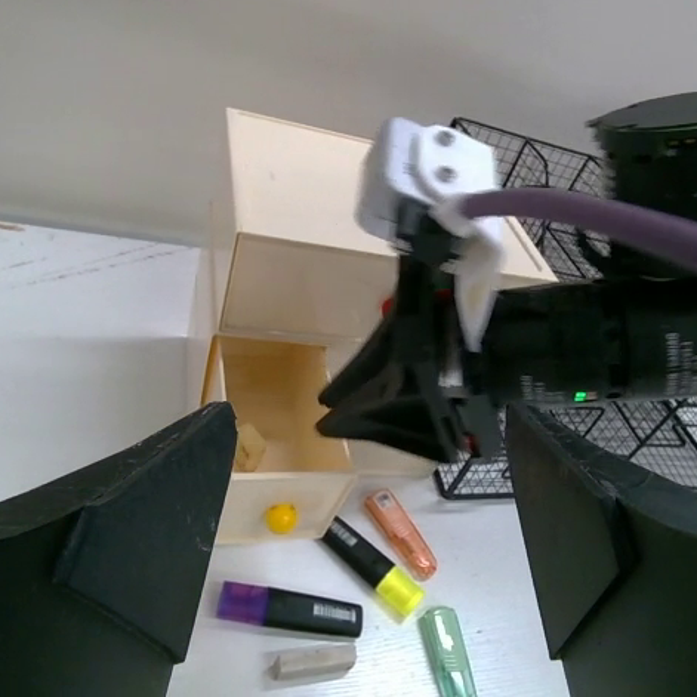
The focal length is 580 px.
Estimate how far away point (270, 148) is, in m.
0.414
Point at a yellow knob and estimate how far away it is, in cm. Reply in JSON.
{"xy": [281, 518], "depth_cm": 34.0}
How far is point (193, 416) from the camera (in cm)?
13.2
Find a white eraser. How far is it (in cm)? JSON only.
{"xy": [317, 660], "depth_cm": 38.7}
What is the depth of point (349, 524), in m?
0.492
